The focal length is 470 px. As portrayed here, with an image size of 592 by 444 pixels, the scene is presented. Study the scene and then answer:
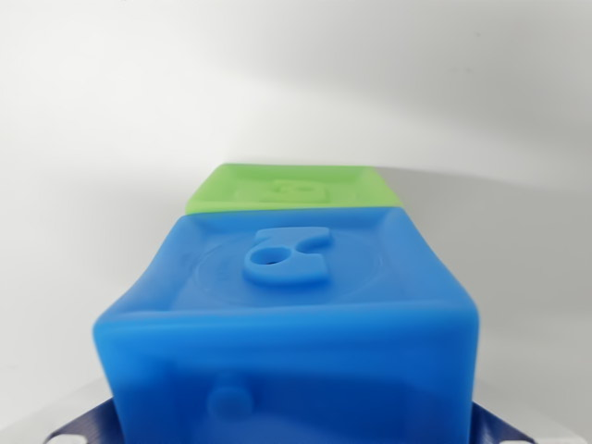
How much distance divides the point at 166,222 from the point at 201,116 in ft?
0.132

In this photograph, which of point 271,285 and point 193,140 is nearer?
point 271,285

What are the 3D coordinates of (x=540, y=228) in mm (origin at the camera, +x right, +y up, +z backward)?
(84, -2, -168)

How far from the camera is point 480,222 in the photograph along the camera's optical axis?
167 millimetres

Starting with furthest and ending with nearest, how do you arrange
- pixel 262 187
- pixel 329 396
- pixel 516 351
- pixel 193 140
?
pixel 516 351 > pixel 193 140 > pixel 262 187 > pixel 329 396

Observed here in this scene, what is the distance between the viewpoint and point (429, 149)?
0.524ft

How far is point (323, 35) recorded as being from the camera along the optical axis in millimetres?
149

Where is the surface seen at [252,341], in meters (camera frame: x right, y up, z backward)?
(-0.008, -0.018, -0.070)

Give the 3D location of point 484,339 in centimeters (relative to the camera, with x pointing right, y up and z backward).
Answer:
(6.9, -4.4, -18.1)

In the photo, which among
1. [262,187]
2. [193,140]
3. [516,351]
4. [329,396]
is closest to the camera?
[329,396]

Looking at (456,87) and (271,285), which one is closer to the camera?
(271,285)

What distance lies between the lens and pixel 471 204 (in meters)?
0.165

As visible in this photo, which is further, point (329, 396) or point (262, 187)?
point (262, 187)

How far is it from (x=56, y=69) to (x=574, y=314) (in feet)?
0.663

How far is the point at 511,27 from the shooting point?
0.486 ft

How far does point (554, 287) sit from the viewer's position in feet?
0.572

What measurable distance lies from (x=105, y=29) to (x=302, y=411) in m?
0.133

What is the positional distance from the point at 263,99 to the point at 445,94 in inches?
2.36

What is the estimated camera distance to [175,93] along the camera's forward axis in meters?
0.155

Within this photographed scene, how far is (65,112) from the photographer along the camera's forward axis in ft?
0.515

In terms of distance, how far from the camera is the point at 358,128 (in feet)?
0.517

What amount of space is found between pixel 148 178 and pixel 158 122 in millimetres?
20

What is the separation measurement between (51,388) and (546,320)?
195 millimetres
